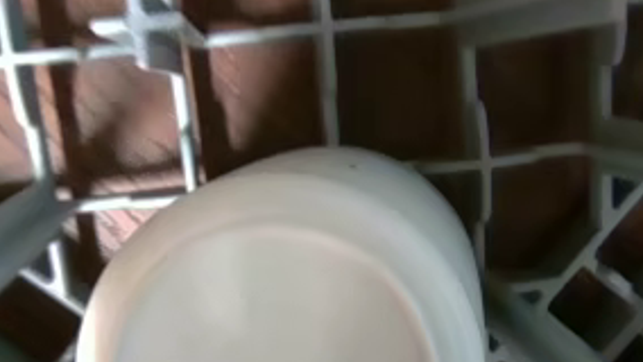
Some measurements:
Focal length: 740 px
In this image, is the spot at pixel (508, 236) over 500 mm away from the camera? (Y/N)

N.

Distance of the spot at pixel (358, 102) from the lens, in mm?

203 mm.

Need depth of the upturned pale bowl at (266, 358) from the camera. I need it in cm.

9.3 cm.

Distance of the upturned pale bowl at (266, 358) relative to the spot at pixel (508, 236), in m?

0.135 m.

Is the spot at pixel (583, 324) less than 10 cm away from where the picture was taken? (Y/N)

N.

